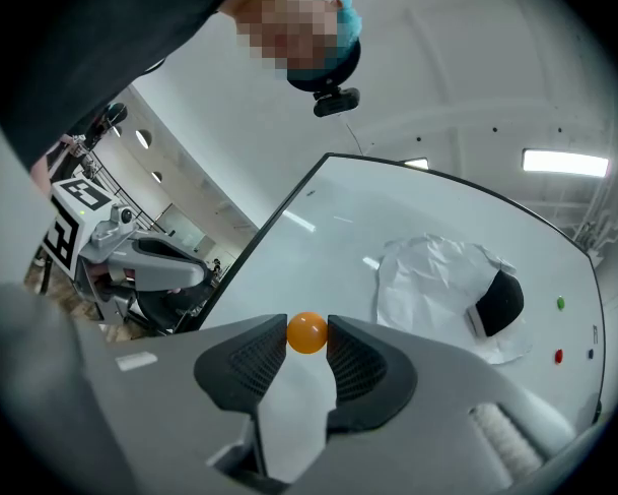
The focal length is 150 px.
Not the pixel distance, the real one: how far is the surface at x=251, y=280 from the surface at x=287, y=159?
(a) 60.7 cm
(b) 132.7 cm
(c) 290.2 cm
(c) 290.2 cm
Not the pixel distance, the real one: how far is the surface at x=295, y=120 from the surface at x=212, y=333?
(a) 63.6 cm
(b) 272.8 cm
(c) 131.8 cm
(b) 272.8 cm
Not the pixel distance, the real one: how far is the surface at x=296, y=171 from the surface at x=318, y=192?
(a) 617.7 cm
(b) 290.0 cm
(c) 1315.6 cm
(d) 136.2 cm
(b) 290.0 cm
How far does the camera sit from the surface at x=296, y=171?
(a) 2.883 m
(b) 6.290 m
(a) 2.883 m
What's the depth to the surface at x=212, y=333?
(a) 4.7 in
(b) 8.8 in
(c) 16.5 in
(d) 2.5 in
(d) 2.5 in
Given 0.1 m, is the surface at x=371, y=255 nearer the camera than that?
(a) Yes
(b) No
(b) No
